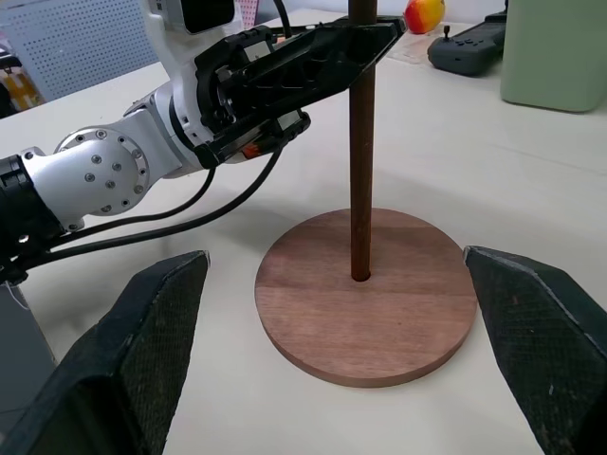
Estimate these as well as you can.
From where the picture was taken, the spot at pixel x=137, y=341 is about 6.1 centimetres away.
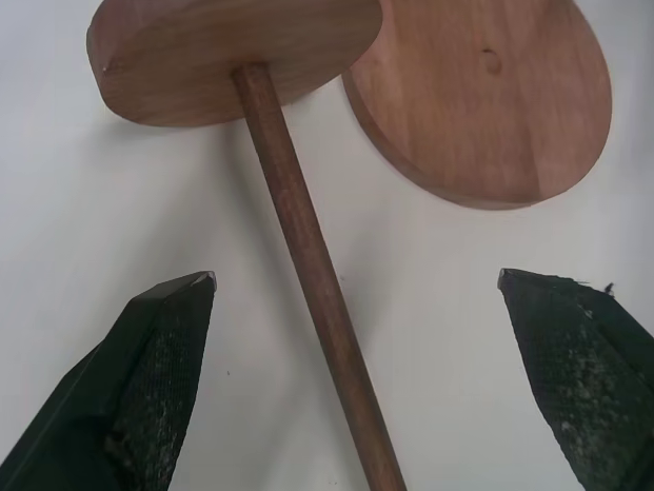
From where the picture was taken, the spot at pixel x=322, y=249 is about 12.8 centimetres away.
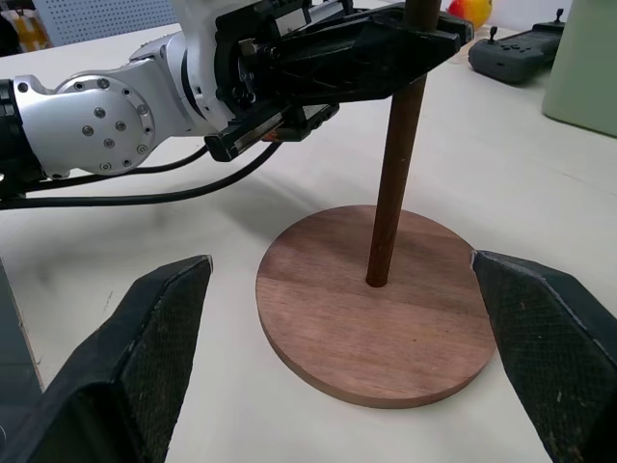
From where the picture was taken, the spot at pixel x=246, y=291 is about 23.8 centimetres away.
